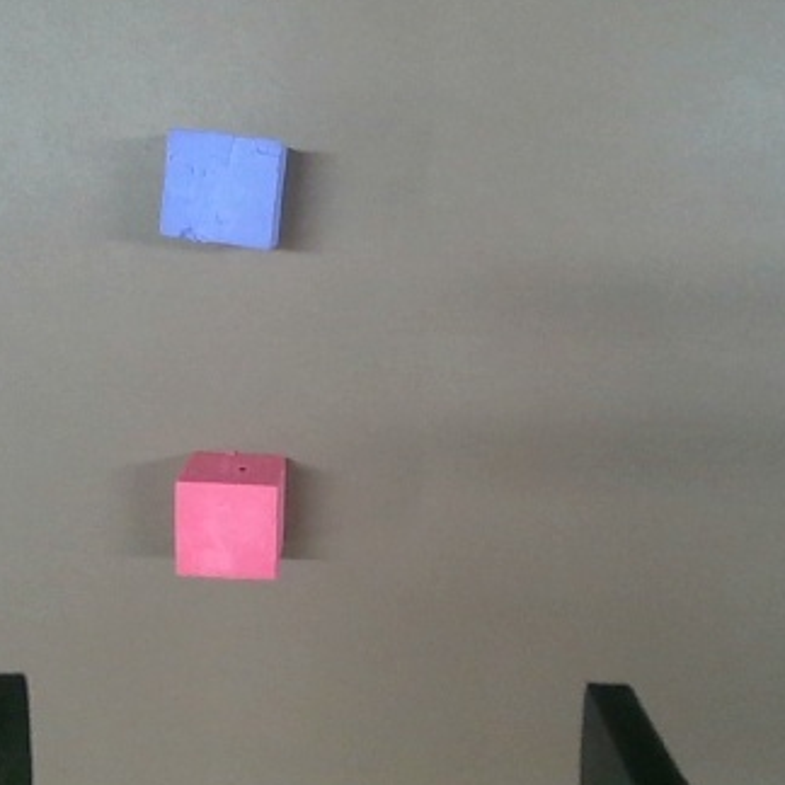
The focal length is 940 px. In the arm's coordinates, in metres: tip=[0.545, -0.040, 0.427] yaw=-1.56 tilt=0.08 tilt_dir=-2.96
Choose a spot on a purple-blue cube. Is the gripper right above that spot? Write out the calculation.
Purple-blue cube: pixel (221, 178)
Where the gripper would land: (340, 368)
Gap right in the picture: about -0.061 m
Gap up in the picture: about 0.115 m
Picture right, in the arm's axes = (cos(yaw), sin(yaw)) = (cos(-1.56), sin(-1.56)) = (0.011, -1.000)
Picture up, in the arm's axes = (-sin(yaw), cos(yaw)) = (1.000, 0.011)
Move = gap right * picture right + gap up * picture up = -0.061 * (0.011, -1.000) + 0.115 * (1.000, 0.011) = (0.114, 0.062) m
New position = tip + move = (0.545, -0.040) + (0.114, 0.062) = (0.659, 0.022) m
Length of the move = sqrt(0.114^2 + 0.062^2) = 0.130 m
Lined up (within 0.02 m)? 0.130 >= 0.02, so no
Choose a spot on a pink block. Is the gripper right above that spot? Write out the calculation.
Pink block: pixel (226, 490)
Where the gripper would land: (340, 368)
Gap right in the picture: about -0.067 m
Gap up in the picture: about -0.062 m
Picture right, in the arm's axes = (cos(yaw), sin(yaw)) = (cos(-1.56), sin(-1.56)) = (0.011, -1.000)
Picture up, in the arm's axes = (-sin(yaw), cos(yaw)) = (1.000, 0.011)
Move = gap right * picture right + gap up * picture up = -0.067 * (0.011, -1.000) + (-0.062) * (1.000, 0.011) = (-0.063, 0.066) m
New position = tip + move = (0.545, -0.040) + (-0.063, 0.066) = (0.482, 0.026) m
Length of the move = sqrt((-0.063)^2 + 0.066^2) = 0.091 m
Lined up (within 0.02 m)? 0.091 >= 0.02, so no
